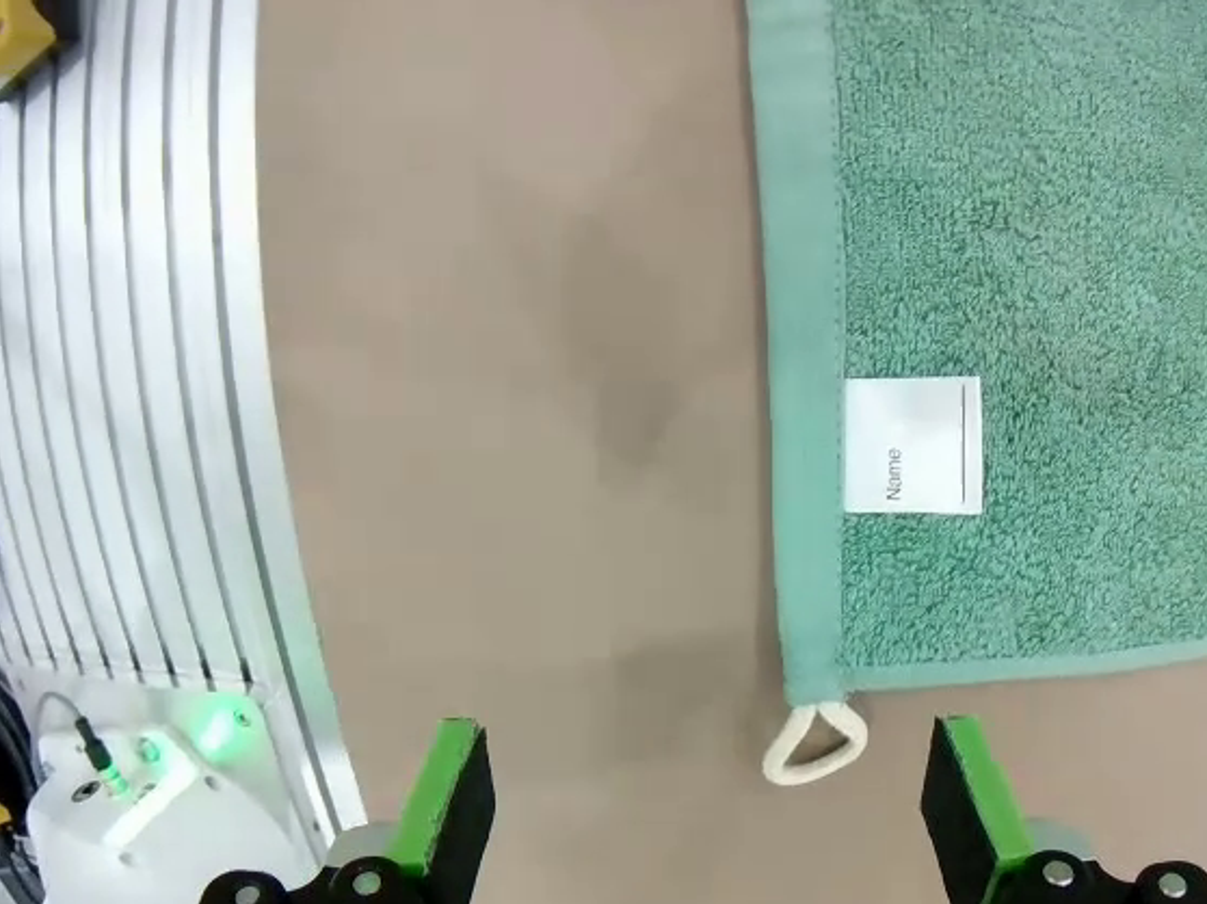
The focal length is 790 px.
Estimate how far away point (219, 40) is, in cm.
26.5
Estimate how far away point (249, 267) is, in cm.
30.3
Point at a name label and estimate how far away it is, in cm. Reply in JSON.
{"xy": [916, 448], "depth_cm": 17.9}
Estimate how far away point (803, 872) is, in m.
0.226
